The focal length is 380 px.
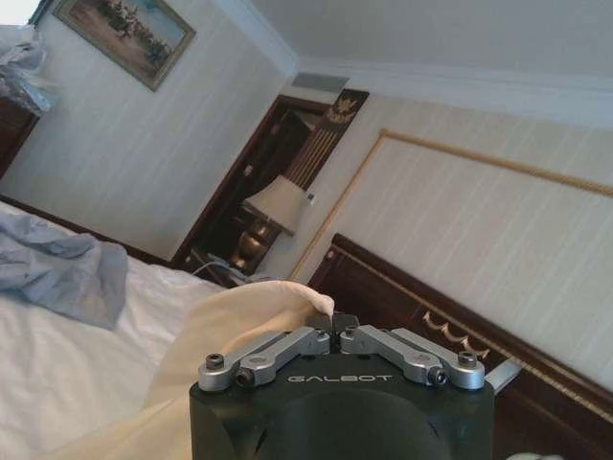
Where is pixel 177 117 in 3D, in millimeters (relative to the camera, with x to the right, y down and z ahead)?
(-1143, -1025, 3286)

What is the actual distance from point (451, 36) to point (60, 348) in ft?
7.901

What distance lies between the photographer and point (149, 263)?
359.4 cm

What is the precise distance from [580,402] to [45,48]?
10.925 feet

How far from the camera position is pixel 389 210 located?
2.366 metres

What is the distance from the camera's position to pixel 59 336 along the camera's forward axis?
78.6 centimetres

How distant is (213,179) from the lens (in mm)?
3703

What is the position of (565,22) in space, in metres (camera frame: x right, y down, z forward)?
(1.156, -0.955, 1.689)

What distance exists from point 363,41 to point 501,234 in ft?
5.857

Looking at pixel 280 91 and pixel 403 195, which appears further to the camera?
pixel 280 91

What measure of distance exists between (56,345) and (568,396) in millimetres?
1705

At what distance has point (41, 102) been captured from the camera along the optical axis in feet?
7.535

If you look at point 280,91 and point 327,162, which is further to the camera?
point 280,91

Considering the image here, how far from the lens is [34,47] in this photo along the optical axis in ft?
7.340

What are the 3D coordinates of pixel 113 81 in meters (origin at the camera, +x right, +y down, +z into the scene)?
(-1.512, -1.184, 2.903)

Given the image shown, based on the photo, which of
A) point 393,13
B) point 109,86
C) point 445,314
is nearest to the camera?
point 445,314

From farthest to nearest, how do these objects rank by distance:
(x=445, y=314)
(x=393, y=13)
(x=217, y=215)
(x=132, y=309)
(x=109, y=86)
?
(x=217, y=215)
(x=109, y=86)
(x=393, y=13)
(x=445, y=314)
(x=132, y=309)

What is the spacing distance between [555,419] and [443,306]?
0.622 m

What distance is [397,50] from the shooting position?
2.632 m

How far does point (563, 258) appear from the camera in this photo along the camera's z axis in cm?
168.0

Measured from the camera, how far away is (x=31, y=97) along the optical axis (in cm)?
225.1

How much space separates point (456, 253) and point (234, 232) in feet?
7.652
